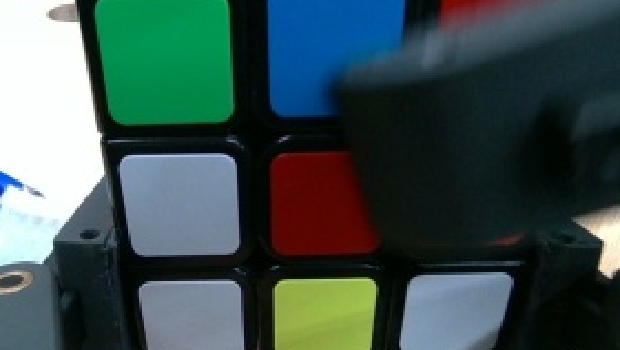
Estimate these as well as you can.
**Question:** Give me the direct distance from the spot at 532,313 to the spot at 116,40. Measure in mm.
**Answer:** About 72 mm

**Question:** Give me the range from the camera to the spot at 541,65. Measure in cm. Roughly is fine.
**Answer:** About 5 cm

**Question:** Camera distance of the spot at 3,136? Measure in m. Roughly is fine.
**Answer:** About 0.27 m

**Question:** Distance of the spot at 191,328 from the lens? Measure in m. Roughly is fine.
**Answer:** About 0.08 m

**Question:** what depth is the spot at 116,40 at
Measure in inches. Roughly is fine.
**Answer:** About 2 in

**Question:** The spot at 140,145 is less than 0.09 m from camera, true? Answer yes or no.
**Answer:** Yes

